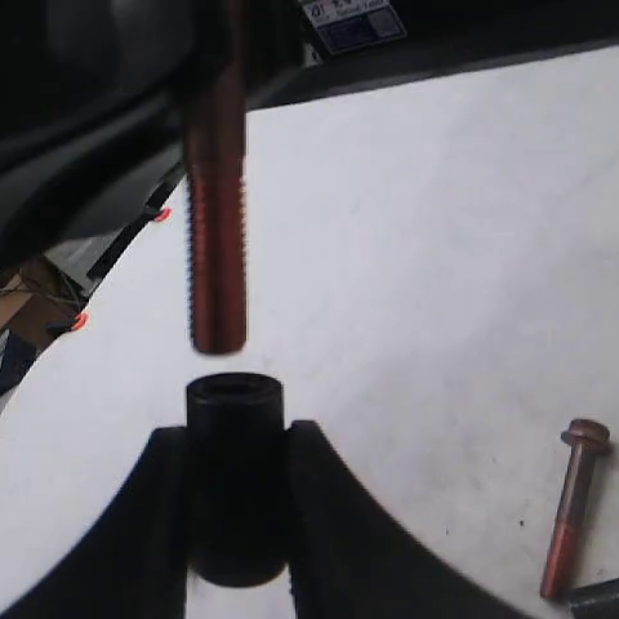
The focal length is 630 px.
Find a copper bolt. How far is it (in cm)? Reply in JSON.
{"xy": [216, 115], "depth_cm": 8.8}
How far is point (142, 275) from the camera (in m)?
0.648
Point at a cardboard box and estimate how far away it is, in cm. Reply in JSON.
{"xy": [32, 303], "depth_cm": 230.2}
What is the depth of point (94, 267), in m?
2.448
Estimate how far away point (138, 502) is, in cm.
8.9
